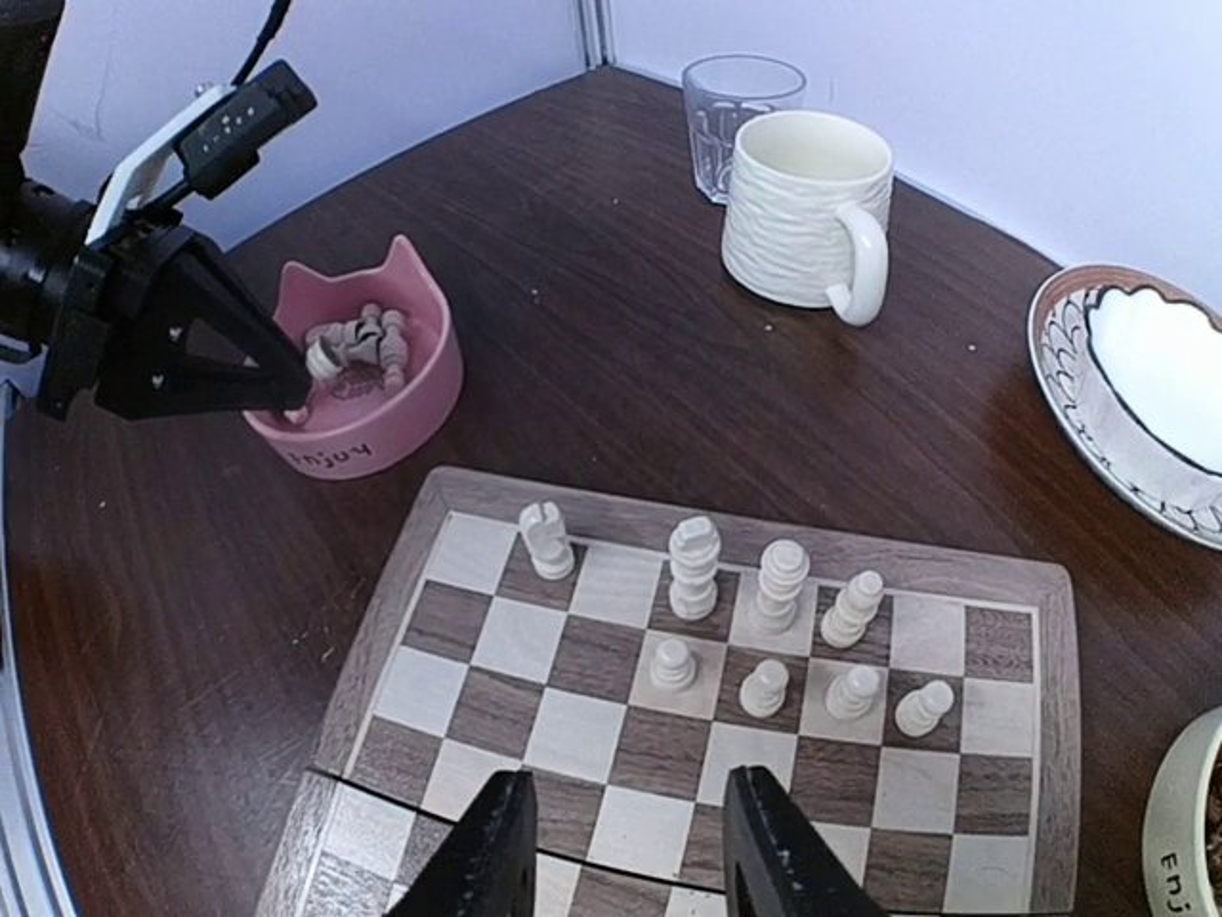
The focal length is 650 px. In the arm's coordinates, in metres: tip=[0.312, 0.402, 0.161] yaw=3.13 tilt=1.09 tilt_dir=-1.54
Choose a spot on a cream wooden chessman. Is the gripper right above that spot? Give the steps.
Cream wooden chessman: at (541, 524)
Spot straight below the gripper: (664, 847)
Offset right in the image ≈ -0.037 m
Offset up in the image ≈ 0.106 m
Image right, in the arm's axes = (cos(yaw), sin(yaw)) = (cos(3.13), sin(3.13)) = (-1.000, 0.012)
Image up, in the arm's axes = (-sin(yaw), cos(yaw)) = (-0.012, -1.000)
Move = offset right × image right + offset up × image up = -0.037 × (-1.000, 0.012) + 0.106 × (-0.012, -1.000) = (0.036, -0.106) m
Goal = tip + move = (0.312, 0.402) + (0.036, -0.106) = (0.348, 0.296) m
Distance to move = √(0.036² + (-0.106)²) = 0.112 m
Lined up (within 0.02 m)? 0.112 ≥ 0.02, so no
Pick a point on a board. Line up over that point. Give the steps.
Board: at (485, 667)
Spot straight below the gripper: (664, 847)
Offset right in the image ≈ -0.065 m
Offset up in the image ≈ 0.066 m
Image right, in the arm's axes = (cos(yaw), sin(yaw)) = (cos(3.13), sin(3.13)) = (-1.000, 0.012)
Image up, in the arm's axes = (-sin(yaw), cos(yaw)) = (-0.012, -1.000)
Move = offset right × image right + offset up × image up = -0.065 × (-1.000, 0.012) + 0.066 × (-0.012, -1.000) = (0.064, -0.067) m
Goal = tip + move = (0.312, 0.402) + (0.064, -0.067) = (0.376, 0.335) m
Distance to move = √(0.064² + (-0.067)²) = 0.093 m
Lined up before the move (within 0.02 m)? 0.093 ≥ 0.02, so no
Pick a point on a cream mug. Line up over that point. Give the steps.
Cream mug: at (804, 239)
Spot straight below the gripper: (664, 847)
Offset right in the image ≈ 0.090 m
Offset up in the image ≈ 0.276 m
Image right, in the arm's axes = (cos(yaw), sin(yaw)) = (cos(3.13), sin(3.13)) = (-1.000, 0.012)
Image up, in the arm's axes = (-sin(yaw), cos(yaw)) = (-0.012, -1.000)
Move = offset right × image right + offset up × image up = 0.090 × (-1.000, 0.012) + 0.276 × (-0.012, -1.000) = (-0.093, -0.275) m
Goal = tip + move = (0.312, 0.402) + (-0.093, -0.275) = (0.219, 0.127) m
Distance to move = √((-0.093)² + (-0.275)²) = 0.290 m
Lined up before the move (within 0.02 m)? 0.290 ≥ 0.02, so no
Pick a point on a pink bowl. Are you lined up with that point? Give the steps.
Pink bowl: at (363, 428)
Spot straight below the gripper: (664, 847)
Offset right in the image ≈ -0.132 m
Offset up in the image ≈ 0.174 m
Image right, in the arm's axes = (cos(yaw), sin(yaw)) = (cos(3.13), sin(3.13)) = (-1.000, 0.012)
Image up, in the arm's axes = (-sin(yaw), cos(yaw)) = (-0.012, -1.000)
Move = offset right × image right + offset up × image up = -0.132 × (-1.000, 0.012) + 0.174 × (-0.012, -1.000) = (0.130, -0.176) m
Goal = tip + move = (0.312, 0.402) + (0.130, -0.176) = (0.442, 0.226) m
Distance to move = √(0.130² + (-0.176)²) = 0.219 m
Lined up (within 0.02 m)? 0.219 ≥ 0.02, so no
